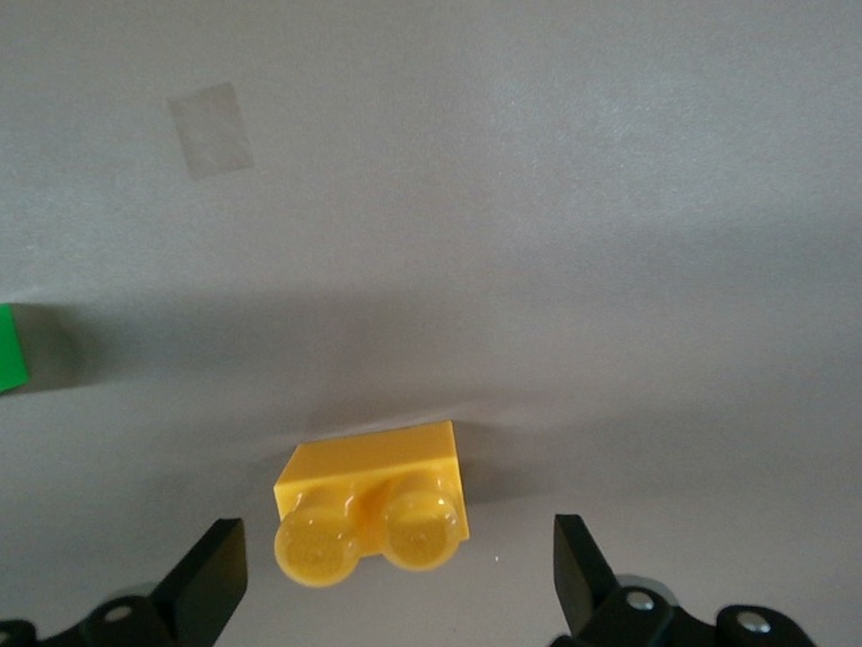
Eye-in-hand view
Planning a pinch grasp on the orange-yellow two-stud yellow block @ (379, 492): how wide is it in metres? Use a full sentence. Answer: From the image, the width of the orange-yellow two-stud yellow block @ (379, 492) is estimated at 0.058 metres.
What depth would a depth sensor at the camera report for the orange-yellow two-stud yellow block @ (379, 492) in metres? Use a full sentence. Answer: In camera coordinates, the orange-yellow two-stud yellow block @ (379, 492) has a depth of 0.174 metres.
